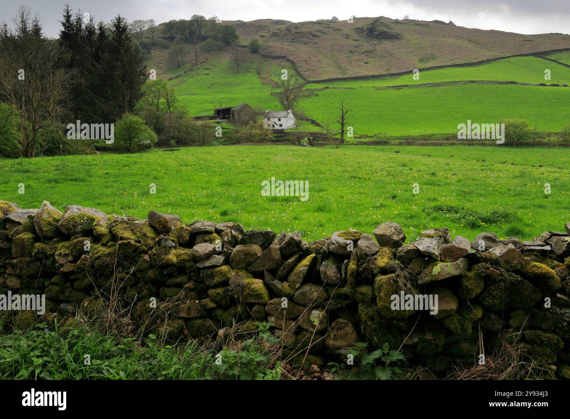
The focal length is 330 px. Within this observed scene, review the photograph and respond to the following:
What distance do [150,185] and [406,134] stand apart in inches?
2368

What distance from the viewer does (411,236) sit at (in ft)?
27.3

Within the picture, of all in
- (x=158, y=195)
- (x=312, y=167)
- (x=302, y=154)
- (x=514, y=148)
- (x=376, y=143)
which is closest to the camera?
(x=158, y=195)

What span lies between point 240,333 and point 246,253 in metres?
1.14

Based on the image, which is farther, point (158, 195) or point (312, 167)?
point (312, 167)

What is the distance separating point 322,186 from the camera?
1562 centimetres

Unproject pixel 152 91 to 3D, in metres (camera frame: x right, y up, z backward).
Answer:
(-28.26, 25.17, -70.06)

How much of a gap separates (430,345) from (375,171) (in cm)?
1766

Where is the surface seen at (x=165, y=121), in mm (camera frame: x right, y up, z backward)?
(-22044, 16241, -60250)

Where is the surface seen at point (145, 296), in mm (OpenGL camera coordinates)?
(-2157, -1344, -5062)

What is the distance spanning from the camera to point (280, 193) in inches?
543

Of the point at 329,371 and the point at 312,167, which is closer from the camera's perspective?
the point at 329,371

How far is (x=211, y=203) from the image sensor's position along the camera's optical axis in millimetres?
12297

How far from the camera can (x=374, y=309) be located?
4.08 metres

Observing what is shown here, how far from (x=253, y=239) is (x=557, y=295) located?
404cm

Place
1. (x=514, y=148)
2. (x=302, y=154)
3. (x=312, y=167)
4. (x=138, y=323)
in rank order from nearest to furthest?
(x=138, y=323)
(x=312, y=167)
(x=302, y=154)
(x=514, y=148)

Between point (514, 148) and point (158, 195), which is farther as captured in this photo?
point (514, 148)

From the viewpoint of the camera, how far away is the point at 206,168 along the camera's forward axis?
68.5 ft

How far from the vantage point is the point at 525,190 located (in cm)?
1490

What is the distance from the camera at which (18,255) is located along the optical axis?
5781 mm

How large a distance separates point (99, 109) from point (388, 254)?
57.4m

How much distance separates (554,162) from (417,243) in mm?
35580
